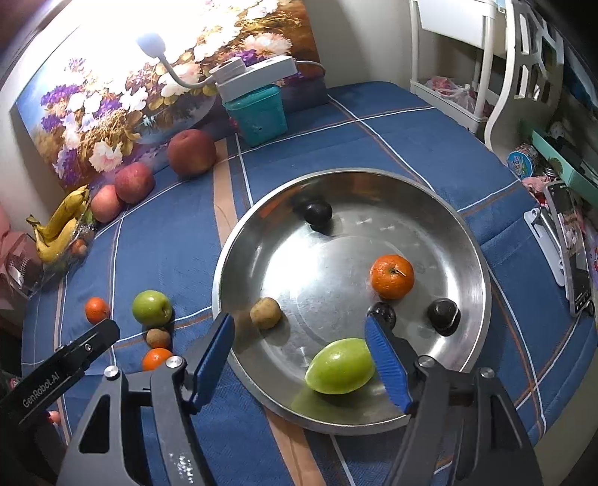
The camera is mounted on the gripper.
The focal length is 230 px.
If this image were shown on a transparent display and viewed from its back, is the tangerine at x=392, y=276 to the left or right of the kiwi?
left

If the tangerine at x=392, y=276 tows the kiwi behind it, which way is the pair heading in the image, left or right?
right

